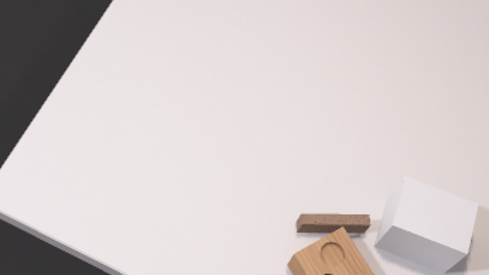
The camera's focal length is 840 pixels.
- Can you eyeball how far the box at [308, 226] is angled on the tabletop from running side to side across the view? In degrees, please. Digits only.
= 2
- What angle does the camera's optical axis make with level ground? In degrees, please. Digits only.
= 64
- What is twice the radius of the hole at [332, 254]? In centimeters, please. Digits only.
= 3
